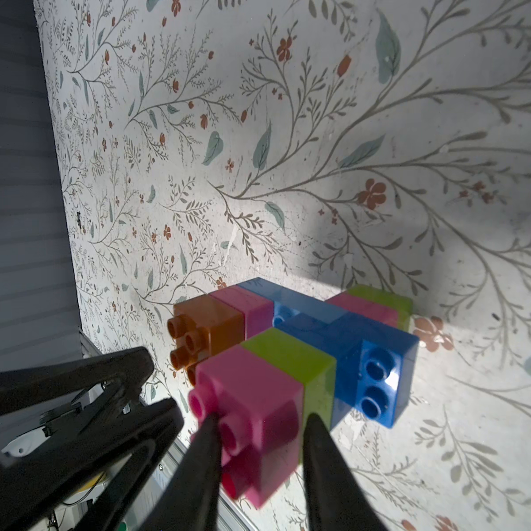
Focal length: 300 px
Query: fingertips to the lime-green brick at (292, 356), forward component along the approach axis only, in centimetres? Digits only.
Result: 1.8
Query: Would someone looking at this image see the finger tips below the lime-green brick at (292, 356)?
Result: yes
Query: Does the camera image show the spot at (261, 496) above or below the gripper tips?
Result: below
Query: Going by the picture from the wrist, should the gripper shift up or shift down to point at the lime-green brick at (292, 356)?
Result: up
